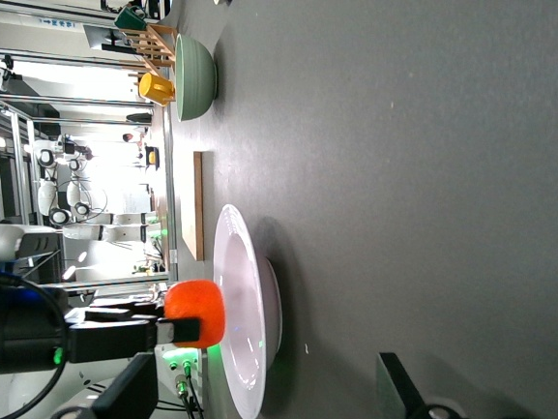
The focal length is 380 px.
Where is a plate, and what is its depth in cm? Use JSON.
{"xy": [246, 280], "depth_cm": 43.0}
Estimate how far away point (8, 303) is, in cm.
33.0
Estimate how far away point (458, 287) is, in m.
0.154
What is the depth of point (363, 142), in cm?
21.6
